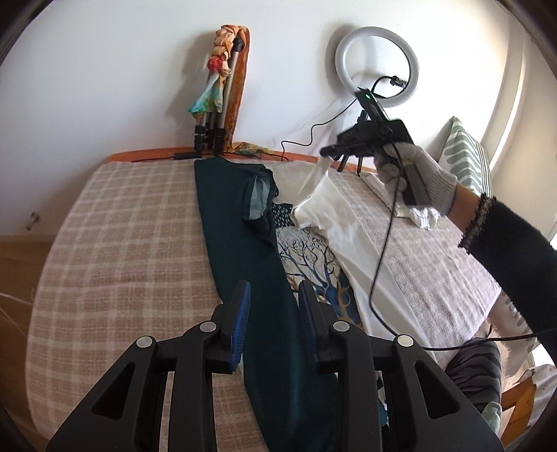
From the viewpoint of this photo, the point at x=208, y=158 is 17.5 inches away.
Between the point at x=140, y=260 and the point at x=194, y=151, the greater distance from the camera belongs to the point at x=194, y=151.
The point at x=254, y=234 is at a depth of 12.4 inches.
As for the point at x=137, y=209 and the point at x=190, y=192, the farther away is the point at x=190, y=192.
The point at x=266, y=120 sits 20.9 inches from the camera.
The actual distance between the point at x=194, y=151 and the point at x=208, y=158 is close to 3.9 inches.
